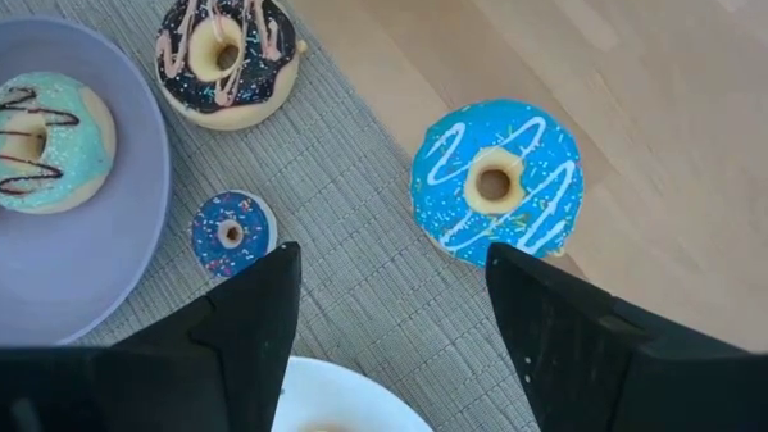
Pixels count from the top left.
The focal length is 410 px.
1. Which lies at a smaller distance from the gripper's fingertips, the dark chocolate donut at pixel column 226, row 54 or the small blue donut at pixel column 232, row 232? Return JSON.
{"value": "small blue donut"}
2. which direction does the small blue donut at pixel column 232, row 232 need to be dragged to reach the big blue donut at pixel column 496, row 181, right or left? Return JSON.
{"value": "right"}
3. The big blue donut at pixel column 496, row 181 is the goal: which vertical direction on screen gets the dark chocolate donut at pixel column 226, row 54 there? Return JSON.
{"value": "down"}
